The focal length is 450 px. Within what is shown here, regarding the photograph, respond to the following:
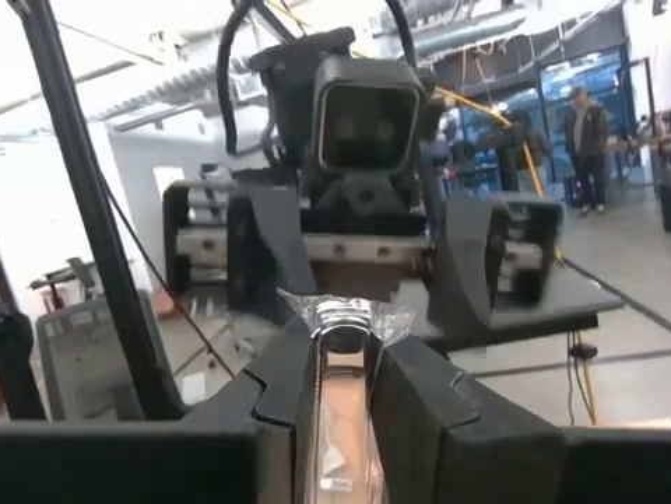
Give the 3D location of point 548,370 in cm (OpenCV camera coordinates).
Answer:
(119.1, 66.4, 261.6)

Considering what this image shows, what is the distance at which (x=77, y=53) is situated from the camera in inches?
151.35

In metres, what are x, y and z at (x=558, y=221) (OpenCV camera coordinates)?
(0.105, -0.014, 0.222)

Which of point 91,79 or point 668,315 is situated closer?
point 668,315

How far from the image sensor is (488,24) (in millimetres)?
4935

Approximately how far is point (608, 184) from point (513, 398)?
3.706 meters

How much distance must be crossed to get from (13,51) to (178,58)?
1.398 m

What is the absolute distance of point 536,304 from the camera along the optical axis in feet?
0.751

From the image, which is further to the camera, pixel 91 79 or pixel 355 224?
pixel 91 79

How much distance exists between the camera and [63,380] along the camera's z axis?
5.497 feet

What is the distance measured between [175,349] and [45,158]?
8.239ft

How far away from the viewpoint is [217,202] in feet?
0.675

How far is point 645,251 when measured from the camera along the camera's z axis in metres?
4.146

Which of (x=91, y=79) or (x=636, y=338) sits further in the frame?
(x=91, y=79)

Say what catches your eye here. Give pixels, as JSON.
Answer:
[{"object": "clear wrapper", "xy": [337, 406]}]

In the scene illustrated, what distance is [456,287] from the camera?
0.550 ft

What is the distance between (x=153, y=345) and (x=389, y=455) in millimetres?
637

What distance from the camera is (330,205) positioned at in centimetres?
21.5
